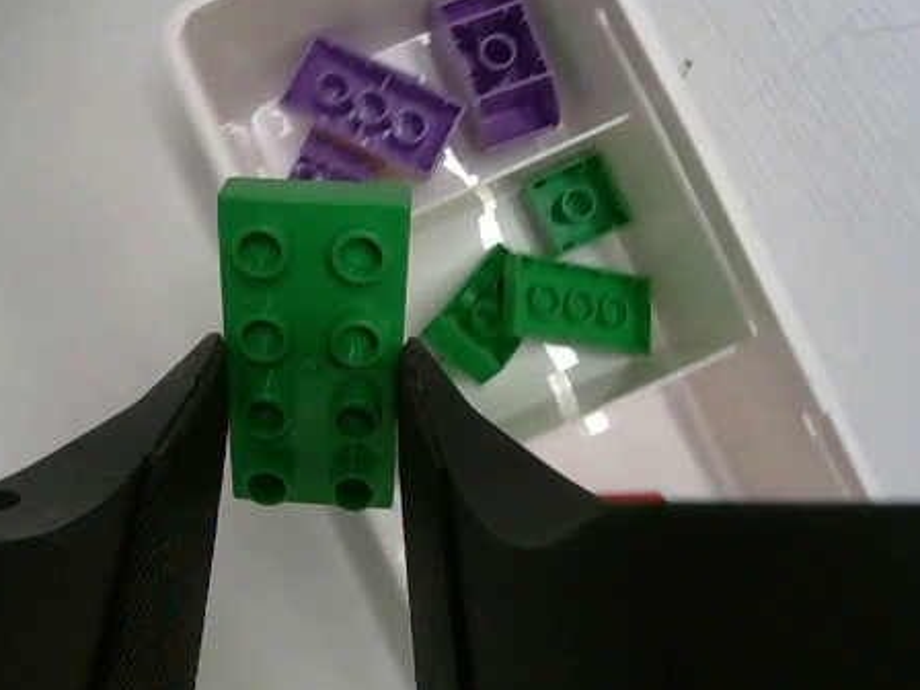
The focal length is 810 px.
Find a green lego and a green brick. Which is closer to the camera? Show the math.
Green lego: at (315, 253), depth ≈ 13.2 cm
Green brick: at (576, 204), depth ≈ 31.9 cm
Depths: 13.2 < 31.9
Answer: green lego
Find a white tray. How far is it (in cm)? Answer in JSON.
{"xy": [725, 413], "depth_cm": 31.8}
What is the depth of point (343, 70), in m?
0.304
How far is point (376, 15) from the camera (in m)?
0.313
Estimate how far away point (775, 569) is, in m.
0.032
